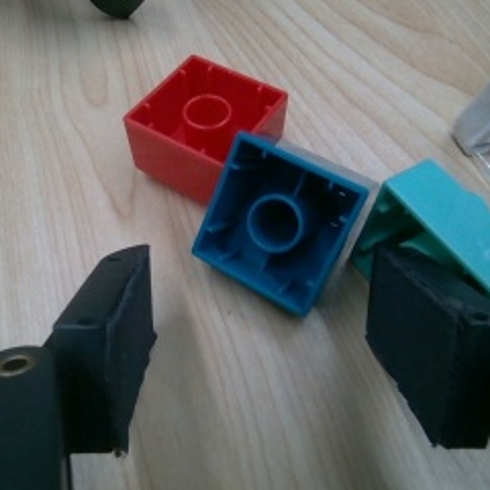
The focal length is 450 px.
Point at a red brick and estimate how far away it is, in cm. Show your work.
Pixel: (205, 123)
Edge pixels: (149, 175), (253, 80)
Apparent span = sqrt((253 - 149)**2 + (175 - 80)**2) = 141 px
Actual span ~ 3.9 cm
Depth = focal length * actual span / apparent span = 450 * 3.9 / 141 = 12.4 cm
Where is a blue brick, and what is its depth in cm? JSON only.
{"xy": [282, 235], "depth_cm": 9.8}
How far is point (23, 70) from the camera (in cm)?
15.8
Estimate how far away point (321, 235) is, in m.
0.095
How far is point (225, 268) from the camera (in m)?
0.104
